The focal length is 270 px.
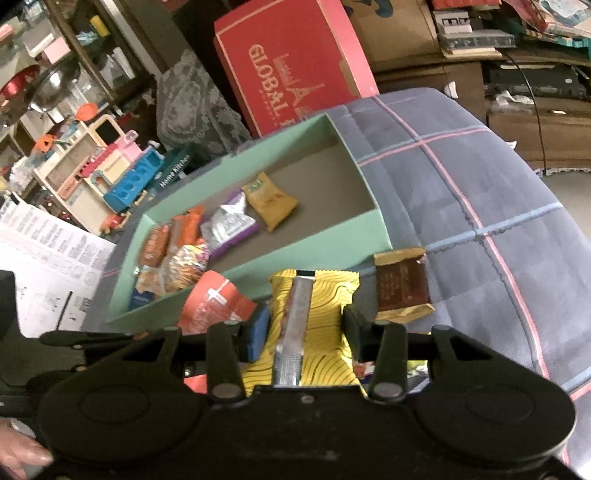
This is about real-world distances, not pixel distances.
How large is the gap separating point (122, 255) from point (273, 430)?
65.3 cm

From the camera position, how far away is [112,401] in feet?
0.137

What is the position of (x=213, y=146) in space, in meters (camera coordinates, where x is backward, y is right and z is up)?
(-1.079, -0.397, 0.414)

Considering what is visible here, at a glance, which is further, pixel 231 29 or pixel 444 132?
pixel 231 29

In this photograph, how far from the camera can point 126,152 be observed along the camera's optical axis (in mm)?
909

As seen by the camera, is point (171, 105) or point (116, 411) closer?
point (116, 411)

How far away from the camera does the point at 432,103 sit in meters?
0.407

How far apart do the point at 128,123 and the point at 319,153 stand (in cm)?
118.9

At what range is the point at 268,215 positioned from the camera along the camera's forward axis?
0.346 m

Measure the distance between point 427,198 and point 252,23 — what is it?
1.966 ft

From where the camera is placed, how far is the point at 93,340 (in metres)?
0.159

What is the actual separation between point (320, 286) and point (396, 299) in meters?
0.095

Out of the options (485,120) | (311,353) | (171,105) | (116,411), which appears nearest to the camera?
(116,411)

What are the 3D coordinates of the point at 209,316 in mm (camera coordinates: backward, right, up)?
(-192, -72, -55)

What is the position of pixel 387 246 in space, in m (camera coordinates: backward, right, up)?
(-0.252, 0.076, -0.003)

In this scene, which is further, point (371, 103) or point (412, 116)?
point (371, 103)

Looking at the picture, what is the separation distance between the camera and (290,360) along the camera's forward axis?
109 mm

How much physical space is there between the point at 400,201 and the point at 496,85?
674mm

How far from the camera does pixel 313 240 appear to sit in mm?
233

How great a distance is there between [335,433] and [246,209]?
14.76 inches

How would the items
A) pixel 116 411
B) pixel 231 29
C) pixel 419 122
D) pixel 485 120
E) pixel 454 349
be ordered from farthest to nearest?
pixel 485 120 → pixel 231 29 → pixel 419 122 → pixel 454 349 → pixel 116 411

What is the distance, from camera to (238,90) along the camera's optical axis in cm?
61.4

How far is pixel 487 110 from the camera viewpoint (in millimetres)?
579
